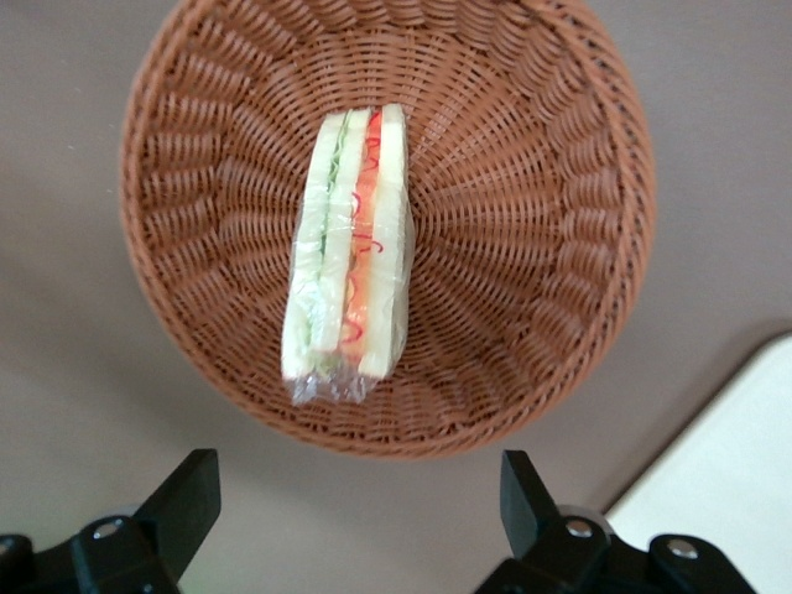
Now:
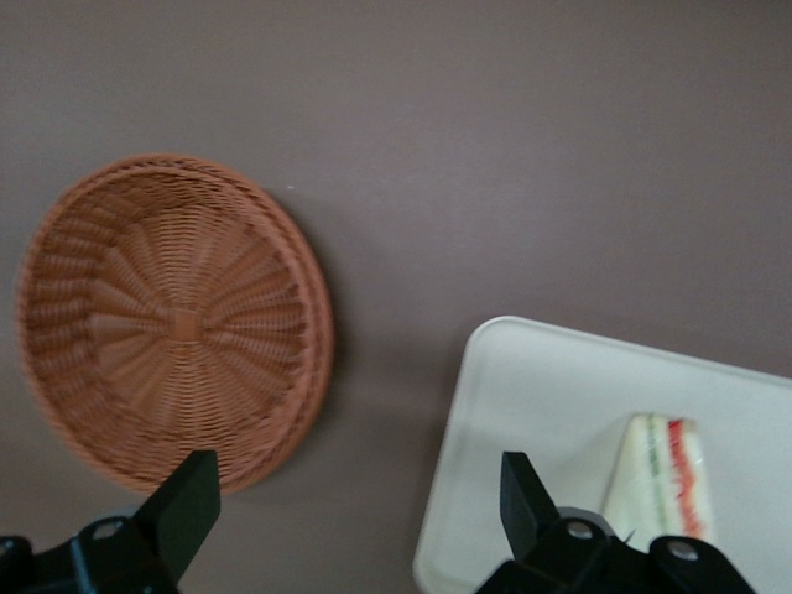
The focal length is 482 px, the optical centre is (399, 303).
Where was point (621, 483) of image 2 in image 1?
out of view
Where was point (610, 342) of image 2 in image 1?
out of view
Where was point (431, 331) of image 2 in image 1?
[713, 320]
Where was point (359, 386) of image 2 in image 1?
hidden
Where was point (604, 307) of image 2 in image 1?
out of view
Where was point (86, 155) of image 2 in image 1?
out of view
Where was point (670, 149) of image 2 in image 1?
out of view
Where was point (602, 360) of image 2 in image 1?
out of view
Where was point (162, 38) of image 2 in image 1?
out of view
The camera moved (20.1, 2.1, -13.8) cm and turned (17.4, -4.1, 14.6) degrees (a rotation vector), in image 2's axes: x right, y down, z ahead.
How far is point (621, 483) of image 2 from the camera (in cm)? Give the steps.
Same point in image 1: out of view, so can't triangulate
Estimated depth ≈ 40.1 cm
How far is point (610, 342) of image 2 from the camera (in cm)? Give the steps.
Same point in image 1: out of view, so can't triangulate
Estimated depth ≈ 39.4 cm
